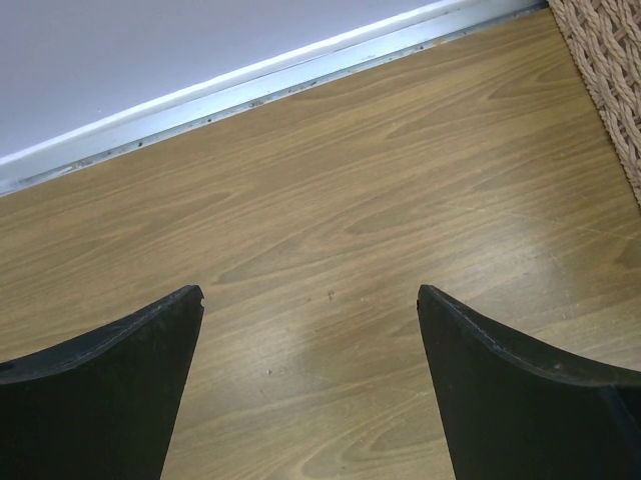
Which sits further from the lens, the spot at [405, 391] or the spot at [65, 170]?
spot at [65, 170]
Which is closer: the spot at [492, 377], the spot at [58, 189]?
spot at [492, 377]
Straight-line distance, the spot at [492, 377] to the spot at [65, 170], in m? Digits only.
0.417
What is the depth value of the spot at [588, 53], in m? Digits only.
0.327
What distance is the spot at [206, 415] from the camera at, in m? Digits only.
0.318
Looking at this photo, what's the depth of the spot at [202, 178], in m? Digits only.
0.355
